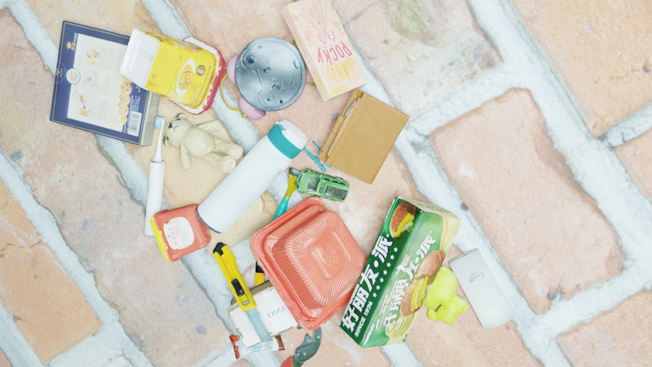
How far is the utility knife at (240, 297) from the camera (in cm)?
79.4
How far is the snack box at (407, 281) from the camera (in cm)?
75.3
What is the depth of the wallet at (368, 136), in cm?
76.3
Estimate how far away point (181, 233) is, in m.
0.79
